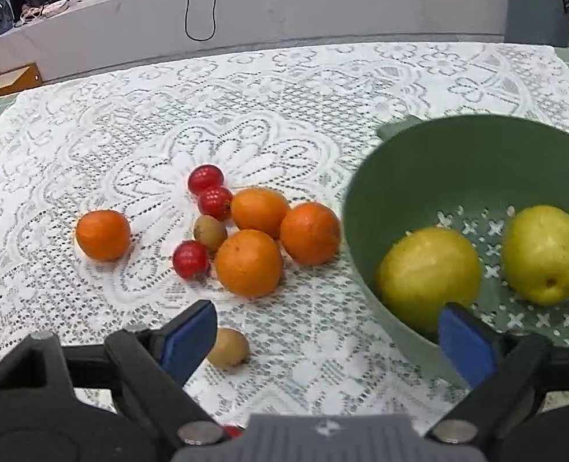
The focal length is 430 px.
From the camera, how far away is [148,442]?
56 millimetres

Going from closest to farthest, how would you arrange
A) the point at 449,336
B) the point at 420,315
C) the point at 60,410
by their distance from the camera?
the point at 60,410, the point at 449,336, the point at 420,315

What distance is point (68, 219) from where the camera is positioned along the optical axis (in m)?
0.401

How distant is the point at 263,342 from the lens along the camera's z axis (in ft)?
0.924

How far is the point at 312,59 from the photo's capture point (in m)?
0.547

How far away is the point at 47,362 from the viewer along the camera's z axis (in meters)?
0.074

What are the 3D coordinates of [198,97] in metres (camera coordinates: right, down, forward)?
(-0.111, -0.167, 0.523)

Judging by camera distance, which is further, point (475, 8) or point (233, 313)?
point (475, 8)

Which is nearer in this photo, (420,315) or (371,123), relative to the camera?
(420,315)

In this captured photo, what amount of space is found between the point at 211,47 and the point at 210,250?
1514mm

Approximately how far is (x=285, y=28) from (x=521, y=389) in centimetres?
167.5

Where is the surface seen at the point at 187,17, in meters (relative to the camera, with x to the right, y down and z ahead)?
(-0.400, -0.829, 1.533)

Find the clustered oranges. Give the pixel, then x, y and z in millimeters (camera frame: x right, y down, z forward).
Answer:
(249, 263), at (-23, 21, 285)

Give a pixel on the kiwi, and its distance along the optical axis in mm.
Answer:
(227,347), 260 mm

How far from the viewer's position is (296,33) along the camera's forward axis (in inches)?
61.02

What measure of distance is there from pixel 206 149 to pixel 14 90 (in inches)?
68.89

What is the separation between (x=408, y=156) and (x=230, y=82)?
329 mm

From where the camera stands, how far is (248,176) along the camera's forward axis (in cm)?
39.9

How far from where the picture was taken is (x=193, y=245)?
319 mm
